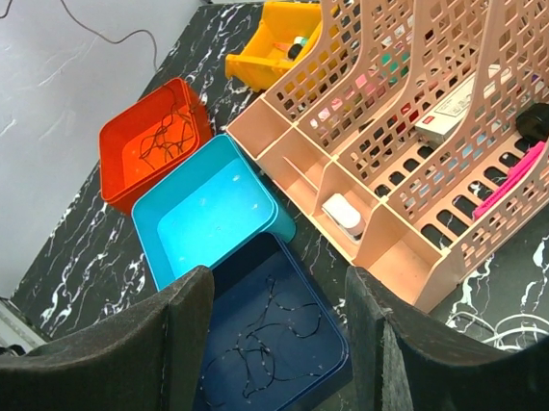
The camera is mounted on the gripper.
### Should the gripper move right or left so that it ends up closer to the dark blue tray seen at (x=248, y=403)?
left

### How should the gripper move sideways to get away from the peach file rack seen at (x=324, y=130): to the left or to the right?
left

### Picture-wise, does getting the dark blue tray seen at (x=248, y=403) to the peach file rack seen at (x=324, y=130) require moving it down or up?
up

